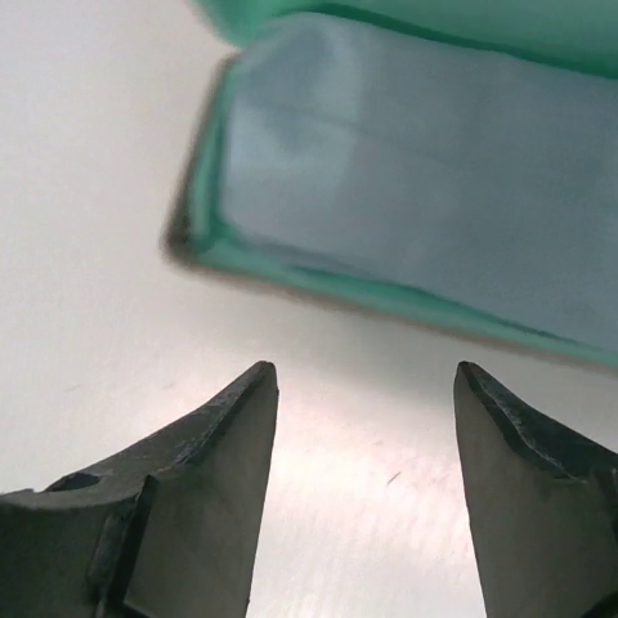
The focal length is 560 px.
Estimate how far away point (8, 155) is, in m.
0.190
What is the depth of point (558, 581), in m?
0.069
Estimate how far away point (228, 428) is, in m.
0.097
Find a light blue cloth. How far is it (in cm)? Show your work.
Pixel: (505, 183)
Endpoints: (462, 303), (516, 59)
Span in pixels = sqrt((516 - 462)**2 + (303 - 59)**2) = 250 px
Physical span ~ 7.2 cm
Distance from the camera = focal length * physical span / span in pixels = 560 * 7.2 / 250 = 16.1 cm
